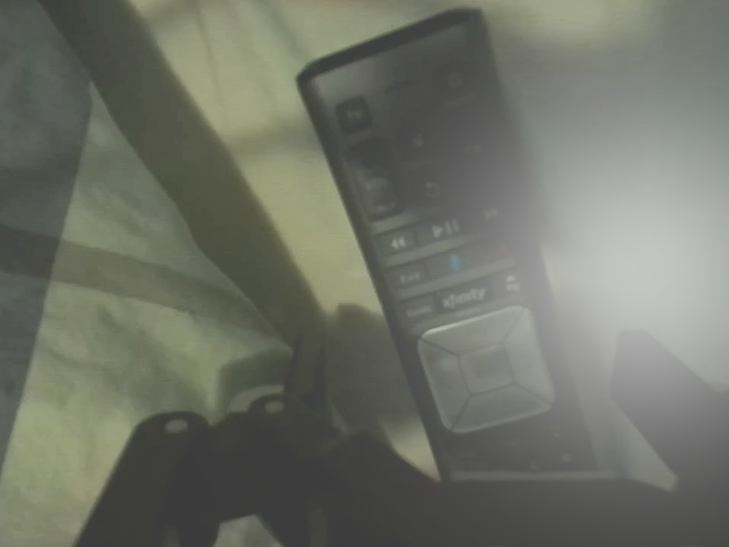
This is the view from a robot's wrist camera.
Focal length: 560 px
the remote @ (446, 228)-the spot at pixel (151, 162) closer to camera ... the remote @ (446, 228)
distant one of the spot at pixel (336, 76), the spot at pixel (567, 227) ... the spot at pixel (567, 227)
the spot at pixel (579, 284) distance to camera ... 168mm
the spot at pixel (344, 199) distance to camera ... 151mm
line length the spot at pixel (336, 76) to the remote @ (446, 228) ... 48mm
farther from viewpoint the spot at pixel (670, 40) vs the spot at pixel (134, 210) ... the spot at pixel (670, 40)
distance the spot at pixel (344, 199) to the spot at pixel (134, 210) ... 53mm
